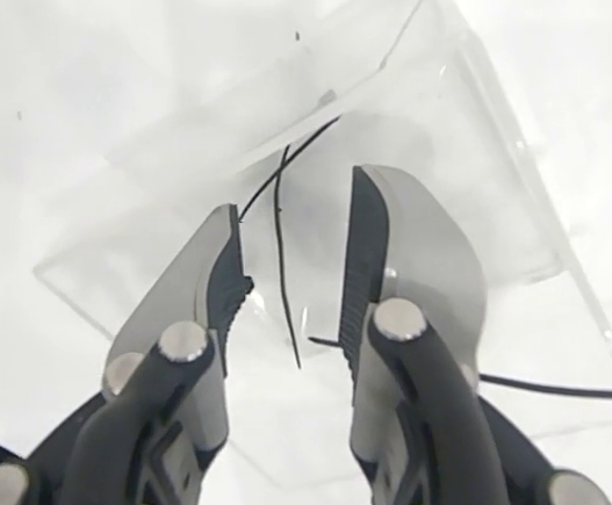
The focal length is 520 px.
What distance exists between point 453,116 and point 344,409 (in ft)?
0.385

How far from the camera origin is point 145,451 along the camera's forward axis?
7.4cm

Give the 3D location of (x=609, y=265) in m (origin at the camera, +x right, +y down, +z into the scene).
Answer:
(0.081, 0.002, 0.141)

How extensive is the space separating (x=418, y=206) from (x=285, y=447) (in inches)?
5.66

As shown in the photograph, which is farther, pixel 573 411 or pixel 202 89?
pixel 573 411

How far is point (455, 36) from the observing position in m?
0.106

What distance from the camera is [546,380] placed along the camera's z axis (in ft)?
0.567

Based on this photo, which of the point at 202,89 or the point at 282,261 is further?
the point at 282,261

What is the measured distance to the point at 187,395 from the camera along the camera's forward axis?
0.262ft

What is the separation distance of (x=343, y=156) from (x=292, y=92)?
0.067ft

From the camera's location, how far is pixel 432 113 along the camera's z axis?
0.117 metres

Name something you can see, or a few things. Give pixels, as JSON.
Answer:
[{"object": "clear tray", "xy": [499, 175]}]

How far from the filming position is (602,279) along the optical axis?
14.4 centimetres

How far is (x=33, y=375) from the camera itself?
7.80 inches

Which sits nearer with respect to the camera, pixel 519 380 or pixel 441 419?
pixel 441 419

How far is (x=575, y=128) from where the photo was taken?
0.383 feet

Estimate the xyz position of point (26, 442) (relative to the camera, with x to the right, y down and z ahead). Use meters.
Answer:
(-0.121, 0.081, 0.228)

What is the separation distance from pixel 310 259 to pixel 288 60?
5.8 cm
